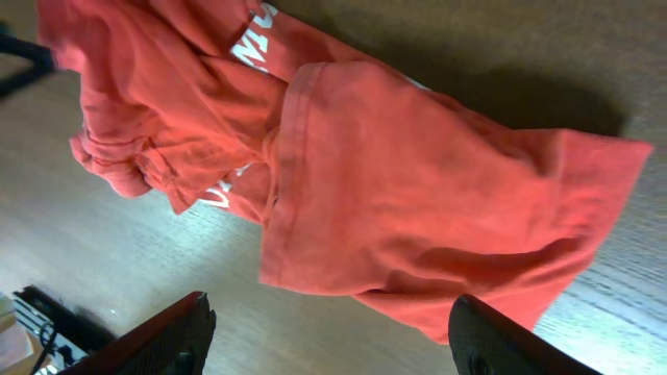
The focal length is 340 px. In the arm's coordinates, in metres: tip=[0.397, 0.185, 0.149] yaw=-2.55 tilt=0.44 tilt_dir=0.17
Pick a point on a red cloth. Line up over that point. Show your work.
Red cloth: pixel (420, 204)
Going straight down, the gripper lands at: (406, 204)
Offset right in the picture ≈ 0.008 m
Offset up in the picture ≈ 0.001 m
Picture right, in the arm's axes = (cos(yaw), sin(yaw)) = (cos(-2.55), sin(-2.55)) = (-0.830, -0.558)
Picture up, in the arm's axes = (-sin(yaw), cos(yaw)) = (0.558, -0.830)
Move = offset right · picture right + offset up · picture up = 0.008 · (-0.830, -0.558) + 0.001 · (0.558, -0.830) = (-0.006, -0.005) m
Target = tip + move = (0.397, 0.185) + (-0.006, -0.005) = (0.391, 0.180) m
Distance to move = √((-0.006)² + (-0.005)²) = 0.008 m
Lined up before the move (within 0.02 m)? 0.008 < 0.02, so yes
